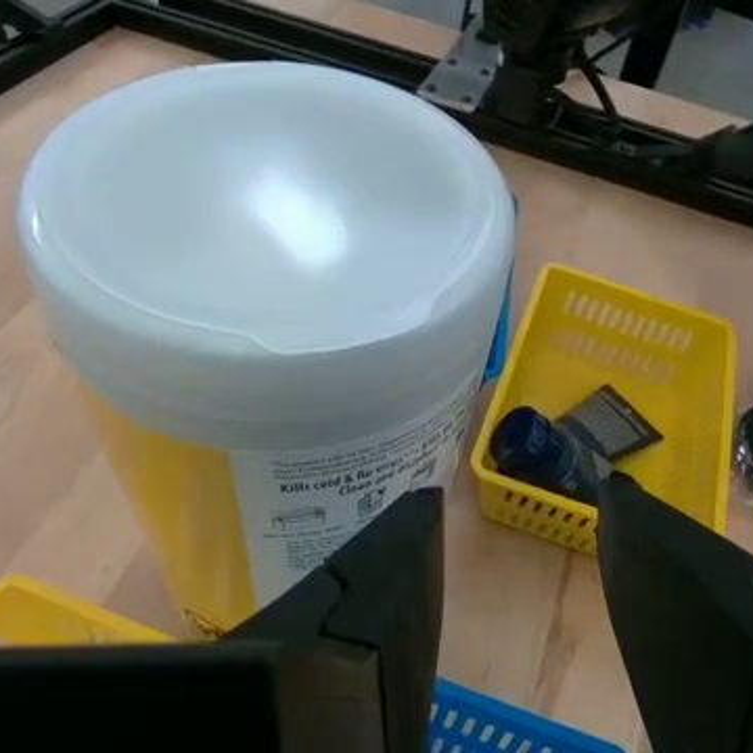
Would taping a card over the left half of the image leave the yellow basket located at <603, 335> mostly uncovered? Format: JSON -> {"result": "yes"}
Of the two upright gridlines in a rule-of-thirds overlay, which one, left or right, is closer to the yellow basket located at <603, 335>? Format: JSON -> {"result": "right"}
